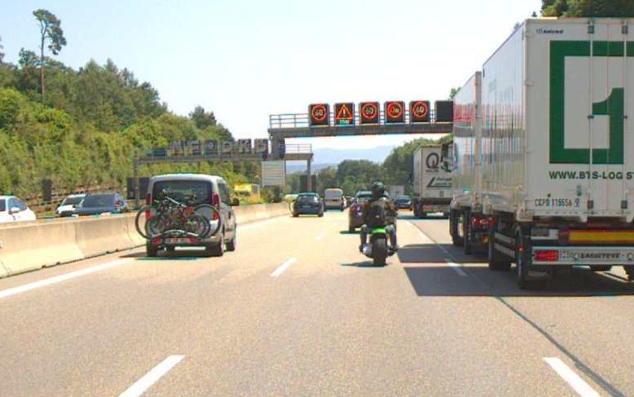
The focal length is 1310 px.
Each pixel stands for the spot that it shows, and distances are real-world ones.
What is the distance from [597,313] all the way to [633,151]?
353cm

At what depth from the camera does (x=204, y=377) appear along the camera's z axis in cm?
1080

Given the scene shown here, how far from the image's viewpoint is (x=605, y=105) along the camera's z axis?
19.2 meters

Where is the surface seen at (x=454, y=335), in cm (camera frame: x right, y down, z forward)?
(148, 140, 1404)

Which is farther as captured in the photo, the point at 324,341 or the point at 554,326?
the point at 554,326

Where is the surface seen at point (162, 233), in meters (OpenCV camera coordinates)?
(-3.32, 0.72, 28.58)

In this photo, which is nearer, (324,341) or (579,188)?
(324,341)

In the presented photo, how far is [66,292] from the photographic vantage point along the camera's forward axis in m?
19.9

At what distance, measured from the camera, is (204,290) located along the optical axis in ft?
66.2

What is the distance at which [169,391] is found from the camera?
33.2 ft

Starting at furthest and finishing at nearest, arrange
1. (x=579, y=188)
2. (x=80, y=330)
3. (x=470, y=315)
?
(x=579, y=188) → (x=470, y=315) → (x=80, y=330)

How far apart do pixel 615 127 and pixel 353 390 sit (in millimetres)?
10316

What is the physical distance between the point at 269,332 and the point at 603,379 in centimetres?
460

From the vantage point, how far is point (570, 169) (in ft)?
63.1

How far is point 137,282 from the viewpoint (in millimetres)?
22288

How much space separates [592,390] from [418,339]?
12.0ft

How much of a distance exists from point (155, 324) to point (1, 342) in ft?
7.25

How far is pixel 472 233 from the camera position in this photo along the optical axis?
100ft

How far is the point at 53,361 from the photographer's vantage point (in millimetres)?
11921

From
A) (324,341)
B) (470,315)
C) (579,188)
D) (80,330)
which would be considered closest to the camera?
(324,341)

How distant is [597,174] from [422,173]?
177ft

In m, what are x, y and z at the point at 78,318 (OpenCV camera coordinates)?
(-2.84, 1.36, 15.93)
